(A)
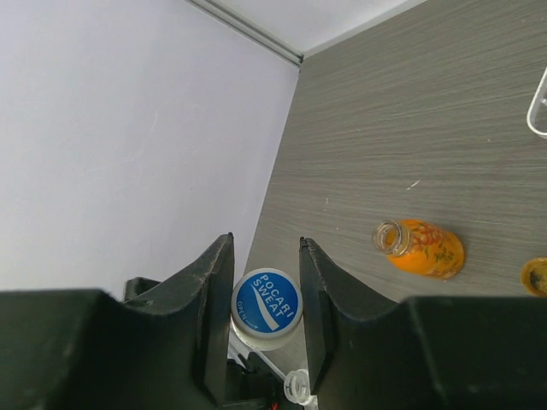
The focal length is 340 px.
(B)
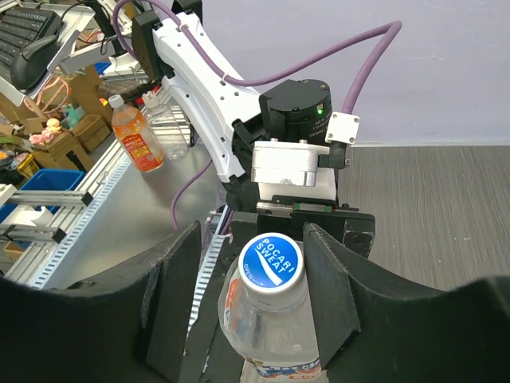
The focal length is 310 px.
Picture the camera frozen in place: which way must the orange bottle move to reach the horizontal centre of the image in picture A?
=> Left.
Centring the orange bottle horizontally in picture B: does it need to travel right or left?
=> Right.
